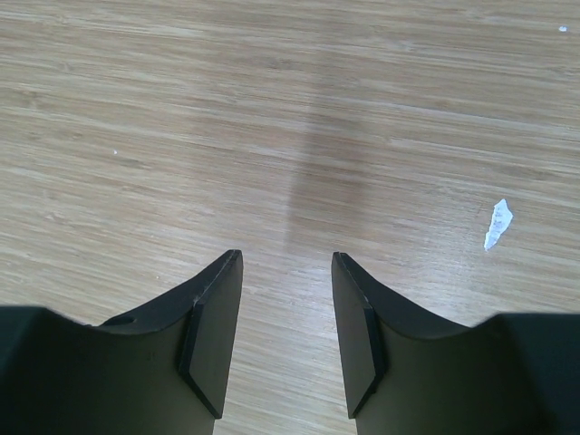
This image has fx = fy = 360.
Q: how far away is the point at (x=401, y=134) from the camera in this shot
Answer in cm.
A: Roughly 19.7 cm
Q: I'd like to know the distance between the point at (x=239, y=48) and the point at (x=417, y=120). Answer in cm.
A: Roughly 11.1 cm
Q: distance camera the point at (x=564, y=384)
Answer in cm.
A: Roughly 3.1 cm
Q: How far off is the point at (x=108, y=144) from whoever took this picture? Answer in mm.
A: Roughly 238 mm
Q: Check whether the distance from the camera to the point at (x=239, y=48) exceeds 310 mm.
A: No
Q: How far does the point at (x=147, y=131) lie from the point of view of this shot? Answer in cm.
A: Roughly 23.0 cm
